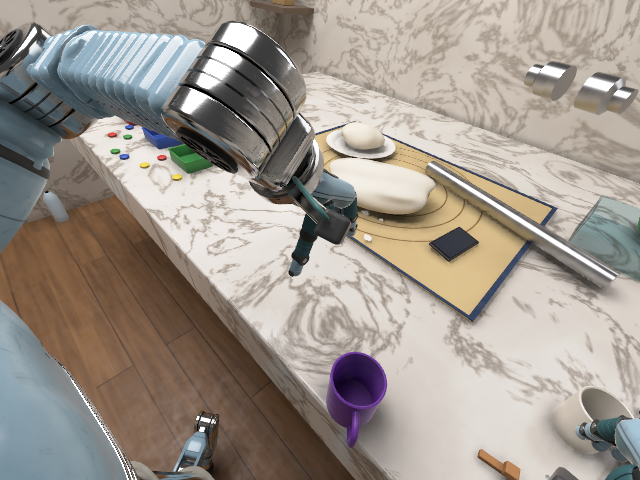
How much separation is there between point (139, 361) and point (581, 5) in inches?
91.70

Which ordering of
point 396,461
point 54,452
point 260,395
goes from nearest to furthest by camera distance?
point 54,452 < point 396,461 < point 260,395

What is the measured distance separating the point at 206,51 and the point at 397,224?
2.714ft

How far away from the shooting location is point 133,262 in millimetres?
1733

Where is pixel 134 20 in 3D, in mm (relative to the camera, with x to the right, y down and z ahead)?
(-1062, -1257, 1762)

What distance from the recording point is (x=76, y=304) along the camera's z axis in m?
1.501

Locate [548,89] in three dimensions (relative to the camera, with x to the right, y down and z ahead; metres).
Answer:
(0.561, -0.369, 0.756)

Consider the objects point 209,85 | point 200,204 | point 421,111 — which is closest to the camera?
point 209,85

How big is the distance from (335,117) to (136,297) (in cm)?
137.6

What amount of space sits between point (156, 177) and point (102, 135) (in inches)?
16.95

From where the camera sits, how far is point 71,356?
131.1 centimetres

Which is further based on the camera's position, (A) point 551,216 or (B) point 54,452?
(A) point 551,216

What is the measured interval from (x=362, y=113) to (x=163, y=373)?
5.212 feet

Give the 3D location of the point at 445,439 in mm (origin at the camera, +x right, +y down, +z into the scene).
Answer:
(210, 335, 516)

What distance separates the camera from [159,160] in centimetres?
112.2

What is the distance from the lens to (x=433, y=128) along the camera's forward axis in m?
1.609

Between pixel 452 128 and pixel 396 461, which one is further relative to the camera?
pixel 452 128

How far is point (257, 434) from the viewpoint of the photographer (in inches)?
45.36

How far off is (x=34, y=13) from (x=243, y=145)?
7.032 feet

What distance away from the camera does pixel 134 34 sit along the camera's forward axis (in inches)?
9.37

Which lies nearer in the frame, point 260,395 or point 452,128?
point 260,395

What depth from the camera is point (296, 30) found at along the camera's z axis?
7.507 feet

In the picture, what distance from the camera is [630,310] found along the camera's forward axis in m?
0.769
